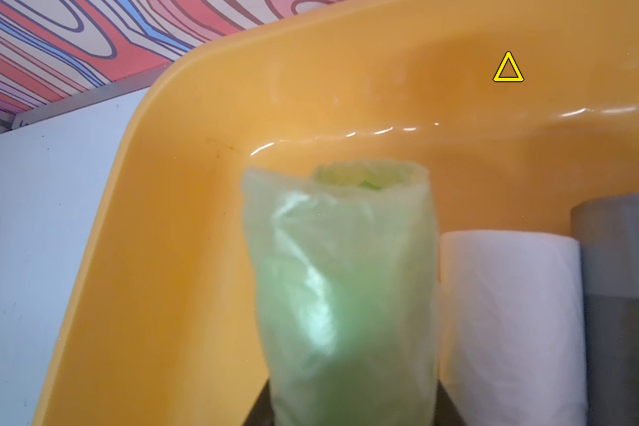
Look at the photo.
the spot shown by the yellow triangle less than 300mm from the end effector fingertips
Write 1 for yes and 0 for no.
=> 1
